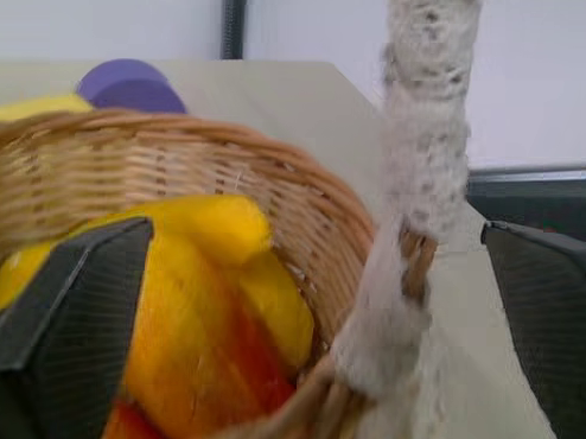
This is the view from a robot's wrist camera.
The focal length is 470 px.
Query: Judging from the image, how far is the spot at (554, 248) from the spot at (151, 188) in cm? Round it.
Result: 20 centimeters.
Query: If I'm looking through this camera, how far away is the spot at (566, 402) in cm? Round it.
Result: 8 centimeters.
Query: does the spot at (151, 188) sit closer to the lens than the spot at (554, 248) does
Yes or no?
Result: No.
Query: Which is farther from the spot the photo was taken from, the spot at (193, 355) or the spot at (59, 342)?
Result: The spot at (193, 355).
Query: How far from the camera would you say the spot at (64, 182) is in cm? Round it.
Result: 23 centimeters.
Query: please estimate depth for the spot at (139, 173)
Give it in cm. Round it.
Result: 24 centimeters.
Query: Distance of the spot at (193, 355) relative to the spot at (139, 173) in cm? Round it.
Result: 11 centimeters.
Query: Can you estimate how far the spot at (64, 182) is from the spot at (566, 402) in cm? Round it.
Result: 22 centimeters.
